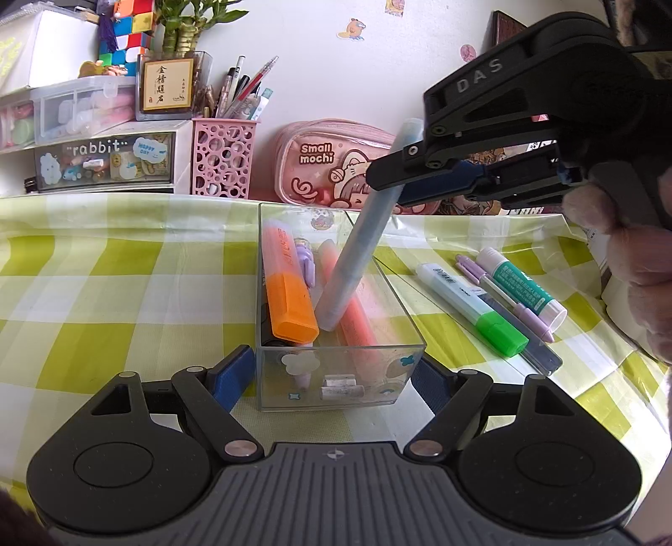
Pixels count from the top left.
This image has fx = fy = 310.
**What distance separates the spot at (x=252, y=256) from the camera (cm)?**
Somewhere near 25.5 cm.

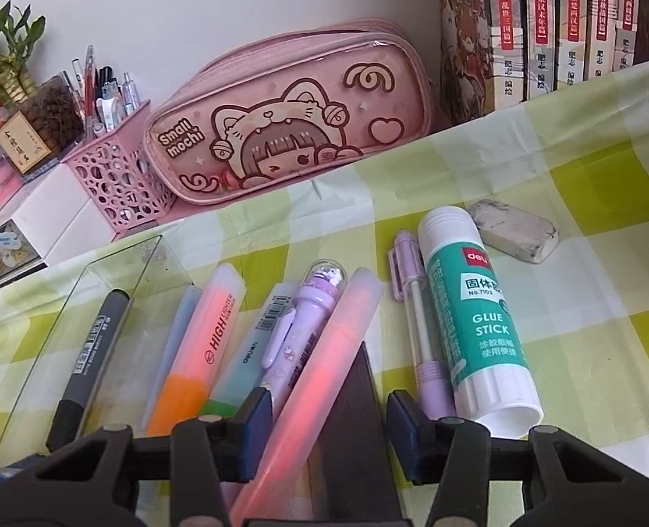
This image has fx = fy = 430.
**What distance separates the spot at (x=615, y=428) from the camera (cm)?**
Somewhere near 12.0 cm.

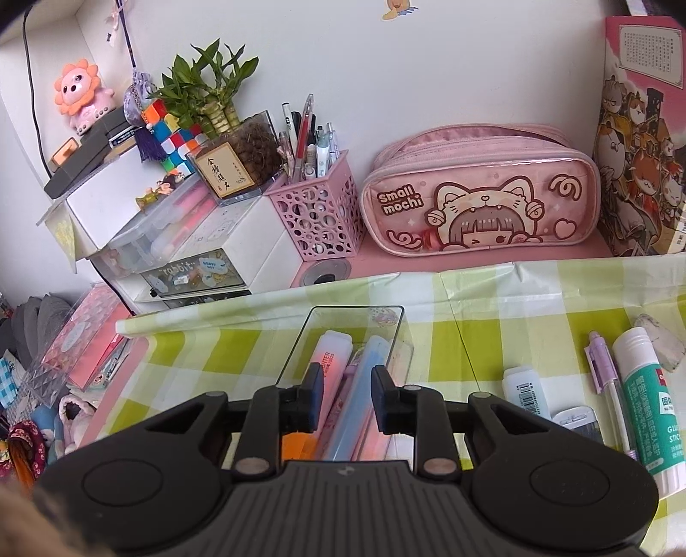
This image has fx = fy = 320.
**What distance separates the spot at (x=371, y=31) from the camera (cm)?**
Somewhere near 22.6 cm.

